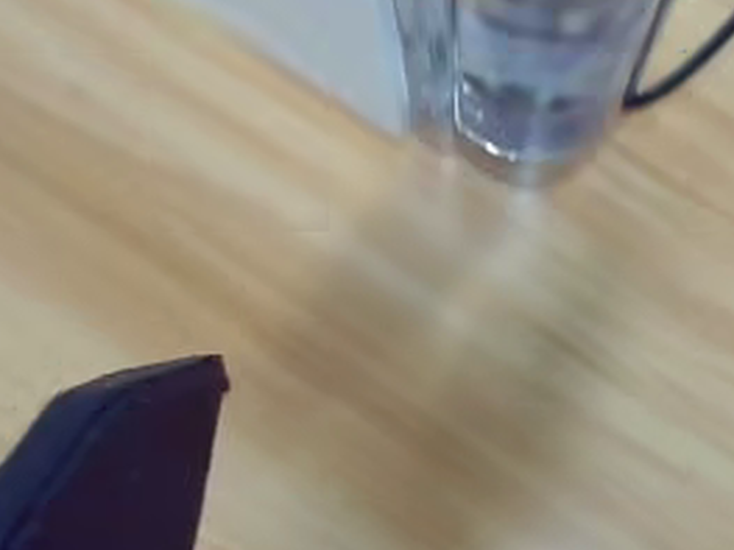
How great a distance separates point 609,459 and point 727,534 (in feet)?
0.180

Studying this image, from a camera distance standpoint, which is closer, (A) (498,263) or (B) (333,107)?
(A) (498,263)

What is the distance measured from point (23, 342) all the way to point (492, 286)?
18.0 centimetres

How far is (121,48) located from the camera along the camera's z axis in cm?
37.7

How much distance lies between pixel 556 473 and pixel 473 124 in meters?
0.135

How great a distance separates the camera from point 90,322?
1.132 ft

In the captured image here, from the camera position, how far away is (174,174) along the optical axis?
0.359 m

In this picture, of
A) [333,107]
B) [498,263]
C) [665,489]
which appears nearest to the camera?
[665,489]

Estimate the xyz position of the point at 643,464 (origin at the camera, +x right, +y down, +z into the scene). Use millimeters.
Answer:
(106, 73, 306)

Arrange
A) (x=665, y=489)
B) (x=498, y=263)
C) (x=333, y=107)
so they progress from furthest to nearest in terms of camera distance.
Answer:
(x=333, y=107)
(x=498, y=263)
(x=665, y=489)

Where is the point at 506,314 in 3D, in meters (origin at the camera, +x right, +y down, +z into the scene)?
(0.055, 0.015, 0.329)

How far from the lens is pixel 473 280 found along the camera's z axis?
335mm

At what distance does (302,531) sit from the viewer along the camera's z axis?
0.313 meters

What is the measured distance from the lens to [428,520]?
309 millimetres

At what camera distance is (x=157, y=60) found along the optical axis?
37.4 centimetres

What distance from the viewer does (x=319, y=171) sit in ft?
1.161

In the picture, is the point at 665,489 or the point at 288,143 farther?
the point at 288,143

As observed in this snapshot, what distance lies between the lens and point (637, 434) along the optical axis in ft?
1.016

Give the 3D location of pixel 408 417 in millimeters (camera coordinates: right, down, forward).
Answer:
(15, 55, 322)

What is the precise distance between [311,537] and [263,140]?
15.9 cm

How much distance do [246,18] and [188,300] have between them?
0.355ft

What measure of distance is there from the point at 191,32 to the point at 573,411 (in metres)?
0.219

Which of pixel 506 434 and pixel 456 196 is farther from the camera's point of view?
pixel 456 196
